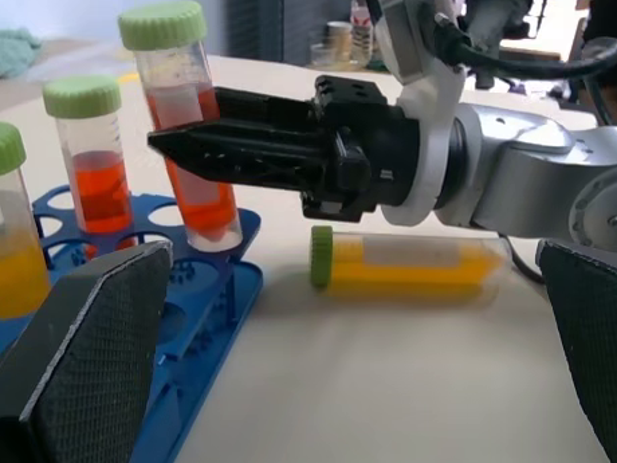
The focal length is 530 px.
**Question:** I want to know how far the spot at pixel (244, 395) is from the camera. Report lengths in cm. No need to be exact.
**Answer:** 24cm

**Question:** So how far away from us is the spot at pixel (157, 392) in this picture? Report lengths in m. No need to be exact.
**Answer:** 0.18m

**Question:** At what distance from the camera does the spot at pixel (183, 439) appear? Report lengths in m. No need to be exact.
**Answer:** 0.22m

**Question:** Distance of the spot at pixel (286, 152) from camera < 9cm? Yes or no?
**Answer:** No

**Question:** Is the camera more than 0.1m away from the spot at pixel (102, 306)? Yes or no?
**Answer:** No

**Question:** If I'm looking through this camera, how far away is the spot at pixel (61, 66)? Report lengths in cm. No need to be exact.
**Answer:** 71cm

